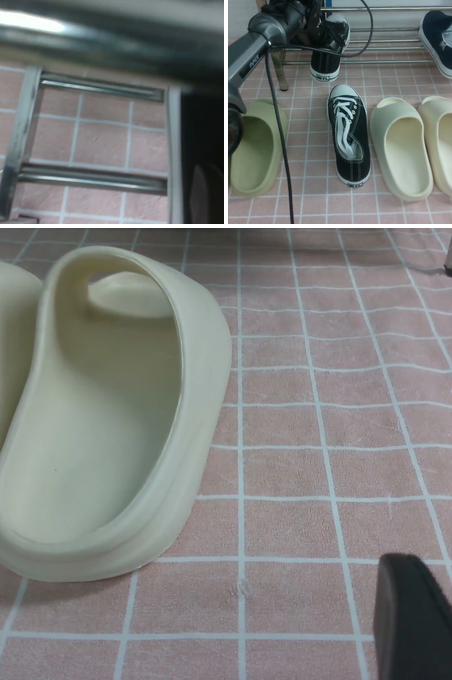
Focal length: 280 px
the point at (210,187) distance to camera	95 millimetres.
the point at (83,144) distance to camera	248 millimetres.
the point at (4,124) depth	244 millimetres.
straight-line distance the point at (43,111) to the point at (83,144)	48 millimetres.
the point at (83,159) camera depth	243 millimetres.
